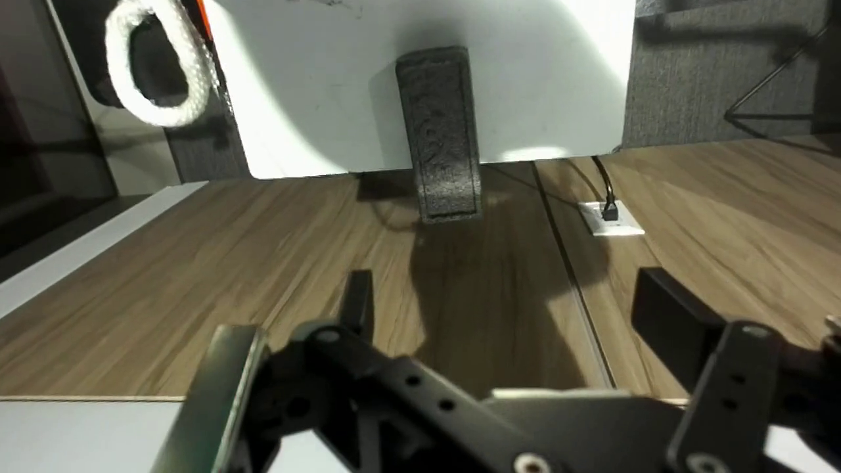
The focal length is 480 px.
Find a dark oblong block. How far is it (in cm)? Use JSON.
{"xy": [441, 131], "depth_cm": 33.8}
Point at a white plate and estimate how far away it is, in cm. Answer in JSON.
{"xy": [545, 98], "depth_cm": 35.0}
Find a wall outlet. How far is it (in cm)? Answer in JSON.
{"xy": [611, 226], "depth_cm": 83.6}
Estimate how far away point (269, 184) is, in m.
1.290
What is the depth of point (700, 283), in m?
0.649
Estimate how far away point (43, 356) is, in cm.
65.6
